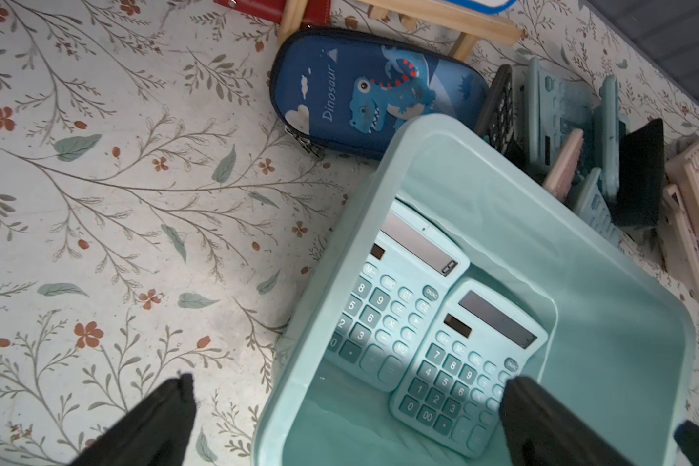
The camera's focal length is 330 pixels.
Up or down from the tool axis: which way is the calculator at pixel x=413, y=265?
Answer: down
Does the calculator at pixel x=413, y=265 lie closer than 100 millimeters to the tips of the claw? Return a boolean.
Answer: false
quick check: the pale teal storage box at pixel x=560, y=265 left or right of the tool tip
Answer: right
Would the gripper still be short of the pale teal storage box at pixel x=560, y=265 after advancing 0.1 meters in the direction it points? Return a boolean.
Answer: true
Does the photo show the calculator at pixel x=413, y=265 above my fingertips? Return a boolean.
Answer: true
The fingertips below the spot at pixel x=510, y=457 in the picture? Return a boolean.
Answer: false
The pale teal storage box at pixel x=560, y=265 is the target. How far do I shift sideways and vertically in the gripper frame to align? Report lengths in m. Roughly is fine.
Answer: right by 0.19 meters; down by 0.08 meters
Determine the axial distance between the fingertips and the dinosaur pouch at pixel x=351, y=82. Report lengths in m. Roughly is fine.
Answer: 0.25 meters
